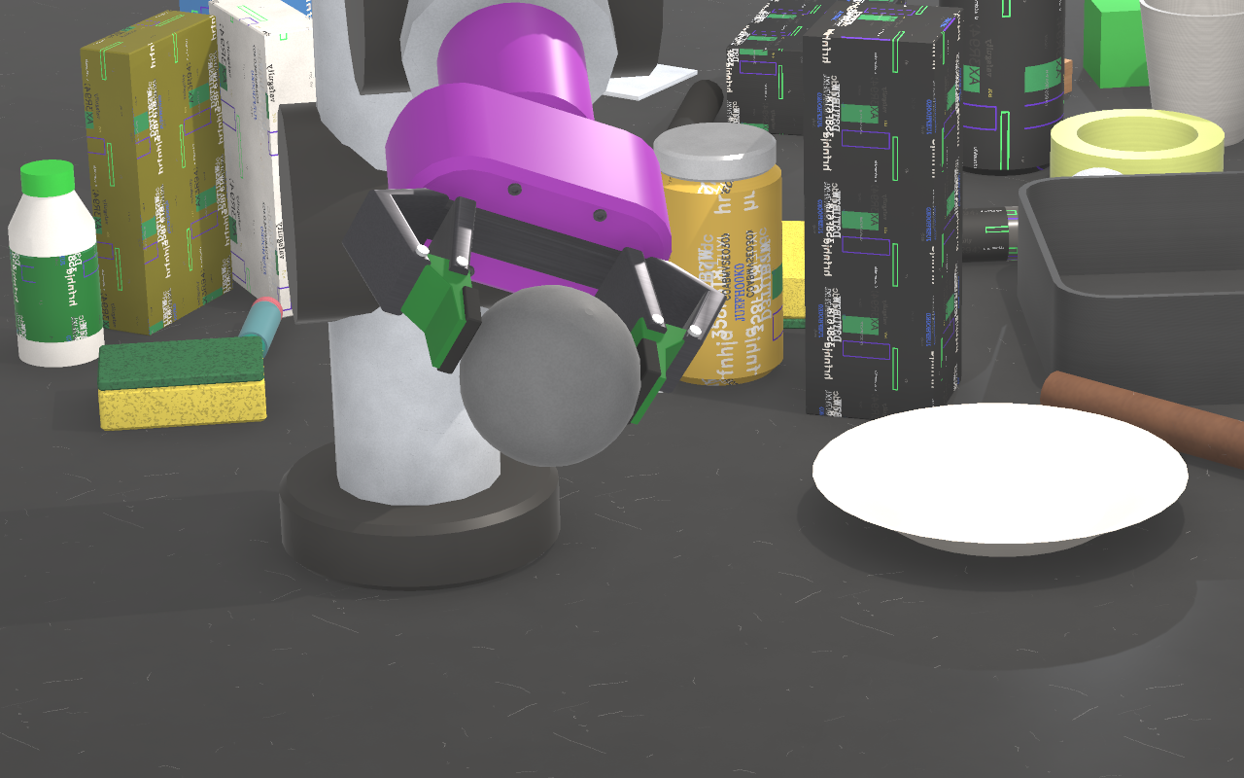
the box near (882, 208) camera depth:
2.02 m
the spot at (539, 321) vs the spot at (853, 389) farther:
the spot at (853, 389)
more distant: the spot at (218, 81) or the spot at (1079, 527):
the spot at (218, 81)
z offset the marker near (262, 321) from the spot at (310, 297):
0.36 m
